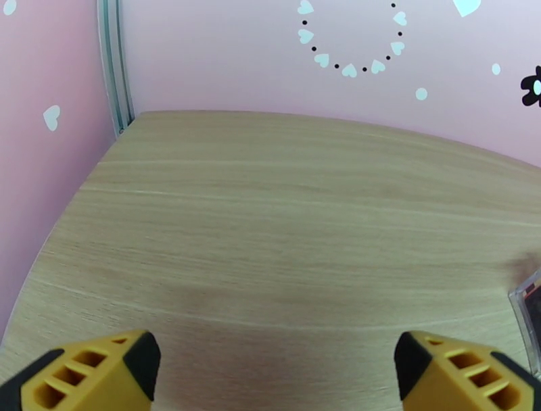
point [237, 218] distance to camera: 26.2 centimeters
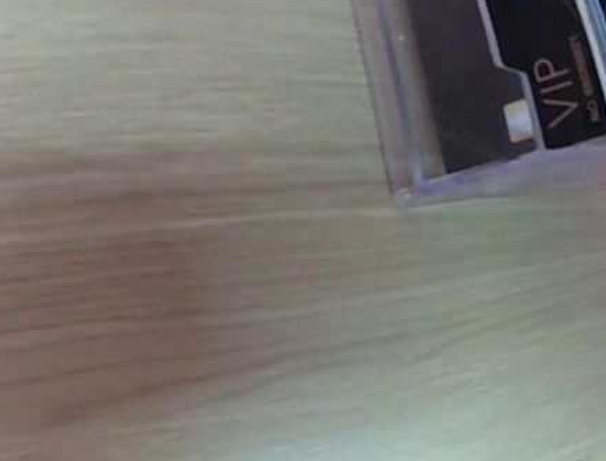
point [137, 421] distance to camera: 13.4 centimeters
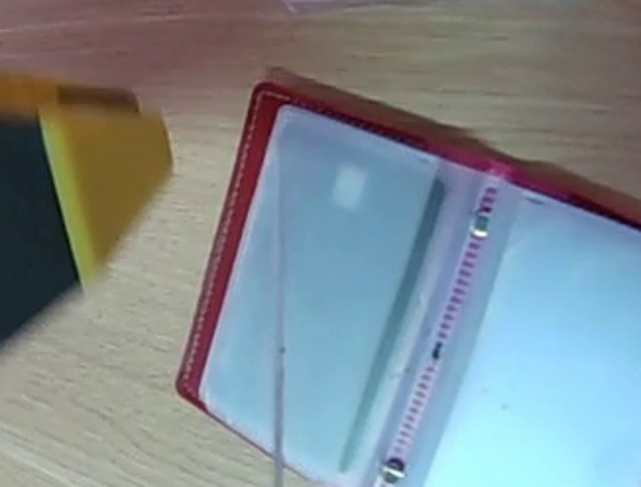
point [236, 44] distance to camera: 25.5 centimeters
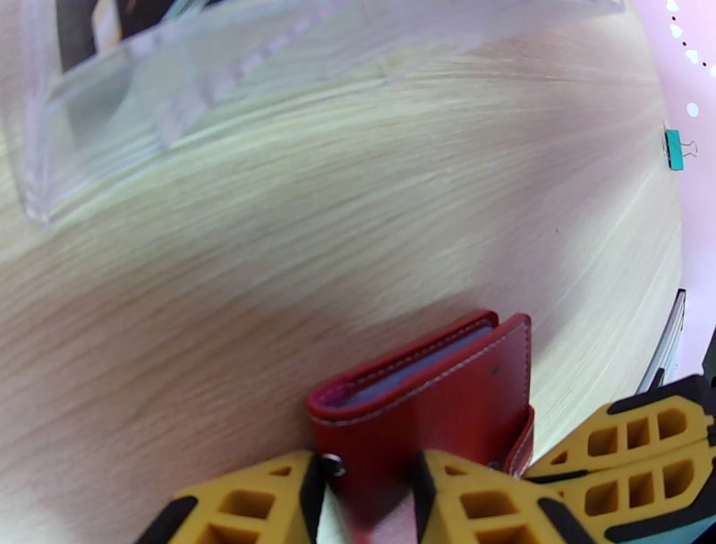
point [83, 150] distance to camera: 5.5 centimeters
